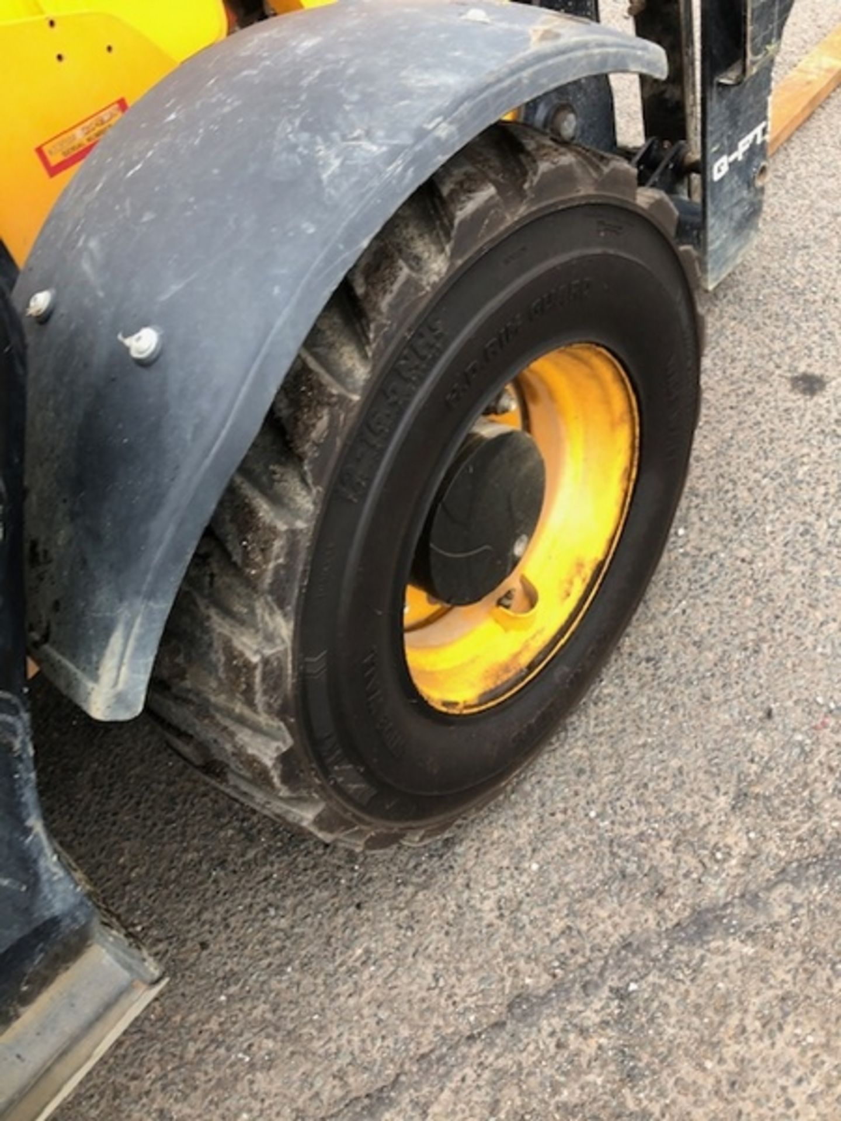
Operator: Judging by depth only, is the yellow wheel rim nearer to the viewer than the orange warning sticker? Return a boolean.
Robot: false
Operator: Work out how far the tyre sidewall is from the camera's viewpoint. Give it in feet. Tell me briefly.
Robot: Its depth is about 6.1 feet.
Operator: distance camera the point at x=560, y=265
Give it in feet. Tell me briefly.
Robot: It's 6.5 feet away.
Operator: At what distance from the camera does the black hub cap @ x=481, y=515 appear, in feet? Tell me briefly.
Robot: The camera is 6.9 feet from the black hub cap @ x=481, y=515.
